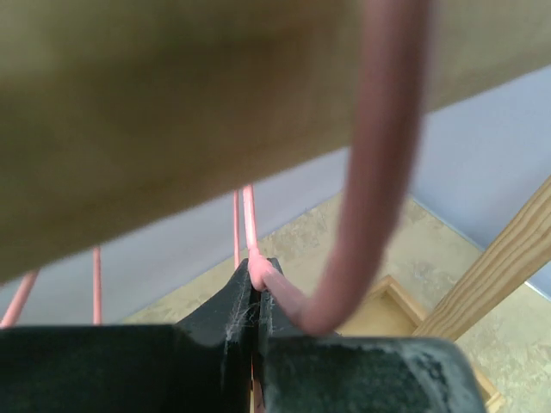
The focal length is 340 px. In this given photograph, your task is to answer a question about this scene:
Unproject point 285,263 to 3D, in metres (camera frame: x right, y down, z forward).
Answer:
(0.011, 0.107, 0.661)

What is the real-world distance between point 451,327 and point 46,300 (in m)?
0.561

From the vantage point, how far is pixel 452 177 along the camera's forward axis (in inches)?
28.59

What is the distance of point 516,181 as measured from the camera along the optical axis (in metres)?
0.616

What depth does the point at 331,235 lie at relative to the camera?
708mm

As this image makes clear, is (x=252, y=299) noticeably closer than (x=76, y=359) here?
No

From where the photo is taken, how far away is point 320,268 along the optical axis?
65.7 centimetres

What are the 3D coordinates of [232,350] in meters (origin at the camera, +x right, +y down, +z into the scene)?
(-0.007, 0.022, 0.052)

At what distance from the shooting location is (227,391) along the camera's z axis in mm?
55

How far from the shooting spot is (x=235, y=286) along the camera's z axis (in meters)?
0.106

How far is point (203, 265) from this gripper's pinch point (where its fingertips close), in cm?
51.4

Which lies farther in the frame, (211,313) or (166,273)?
(166,273)

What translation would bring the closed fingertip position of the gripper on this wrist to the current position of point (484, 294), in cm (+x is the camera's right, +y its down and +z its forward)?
(24.4, 7.4, 23.4)

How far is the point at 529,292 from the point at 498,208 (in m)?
0.168

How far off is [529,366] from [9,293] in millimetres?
775

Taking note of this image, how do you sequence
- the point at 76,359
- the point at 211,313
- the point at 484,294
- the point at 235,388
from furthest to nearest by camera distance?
the point at 484,294
the point at 211,313
the point at 235,388
the point at 76,359

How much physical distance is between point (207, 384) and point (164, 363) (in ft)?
0.068

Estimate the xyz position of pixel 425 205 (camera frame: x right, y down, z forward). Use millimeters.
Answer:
(357, -10, 817)

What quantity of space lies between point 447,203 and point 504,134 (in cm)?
20.7

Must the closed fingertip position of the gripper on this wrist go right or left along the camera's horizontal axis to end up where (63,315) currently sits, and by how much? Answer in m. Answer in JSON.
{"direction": "left", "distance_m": 0.317}

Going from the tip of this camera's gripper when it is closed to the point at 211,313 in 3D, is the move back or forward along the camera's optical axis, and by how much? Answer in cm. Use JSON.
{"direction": "back", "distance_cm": 6.4}

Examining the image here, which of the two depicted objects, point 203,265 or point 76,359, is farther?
point 203,265

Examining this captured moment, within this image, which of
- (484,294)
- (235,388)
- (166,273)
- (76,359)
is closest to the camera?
(76,359)

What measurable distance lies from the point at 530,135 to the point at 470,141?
0.346 feet

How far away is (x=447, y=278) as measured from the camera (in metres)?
0.644

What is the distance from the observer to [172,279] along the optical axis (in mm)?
604

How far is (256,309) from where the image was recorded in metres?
0.091
